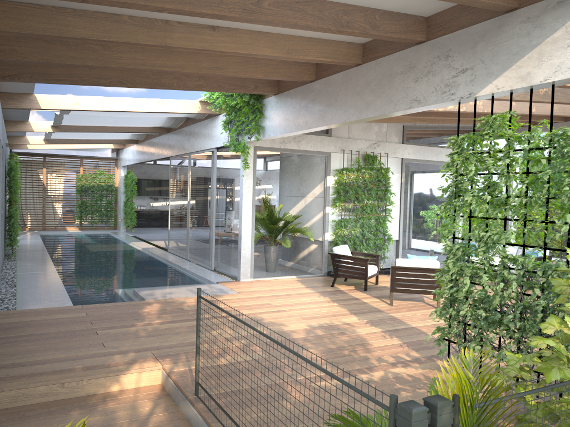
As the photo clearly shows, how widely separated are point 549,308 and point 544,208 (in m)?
0.85

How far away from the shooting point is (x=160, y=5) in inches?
156

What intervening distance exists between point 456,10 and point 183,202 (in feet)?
30.6

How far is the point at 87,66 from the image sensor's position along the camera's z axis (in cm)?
587

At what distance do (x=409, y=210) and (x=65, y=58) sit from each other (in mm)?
8323

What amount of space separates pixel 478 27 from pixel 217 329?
175 inches

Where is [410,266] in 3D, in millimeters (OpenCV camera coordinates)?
(1976, 828, 7772)

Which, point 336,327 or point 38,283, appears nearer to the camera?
point 336,327

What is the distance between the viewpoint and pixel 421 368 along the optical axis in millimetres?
4992

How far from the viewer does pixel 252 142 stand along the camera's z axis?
31.0 ft

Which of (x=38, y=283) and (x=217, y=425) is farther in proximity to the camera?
(x=38, y=283)

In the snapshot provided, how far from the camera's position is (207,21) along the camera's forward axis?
522 centimetres

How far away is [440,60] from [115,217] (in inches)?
731

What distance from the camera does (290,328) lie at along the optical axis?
20.8 feet

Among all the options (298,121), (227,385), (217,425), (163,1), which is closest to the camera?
(217,425)

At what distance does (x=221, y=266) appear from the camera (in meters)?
10.8

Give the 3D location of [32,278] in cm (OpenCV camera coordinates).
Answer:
(-476, 123, 931)

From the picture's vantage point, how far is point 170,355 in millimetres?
5151

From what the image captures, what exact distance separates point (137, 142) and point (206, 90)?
36.1ft

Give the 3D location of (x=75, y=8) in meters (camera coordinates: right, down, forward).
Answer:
(-1.98, -1.95, 4.69)

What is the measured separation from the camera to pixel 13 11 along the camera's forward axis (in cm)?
445

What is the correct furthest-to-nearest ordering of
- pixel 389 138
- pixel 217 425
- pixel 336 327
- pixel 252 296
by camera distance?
1. pixel 389 138
2. pixel 252 296
3. pixel 336 327
4. pixel 217 425

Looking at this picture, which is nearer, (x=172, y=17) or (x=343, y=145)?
(x=172, y=17)
